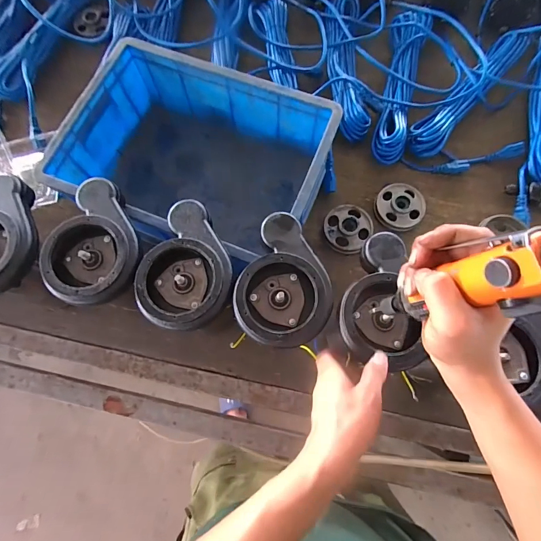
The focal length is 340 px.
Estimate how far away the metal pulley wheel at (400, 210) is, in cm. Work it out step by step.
Opposite edges: (374, 207), (426, 207)
Physical span ≈ 9.6 cm
Apparent span = 426 - 374 = 52 px
Distance from the camera = focal length × physical span / apparent span = 340 × 9.6 / 52 = 62.8 cm
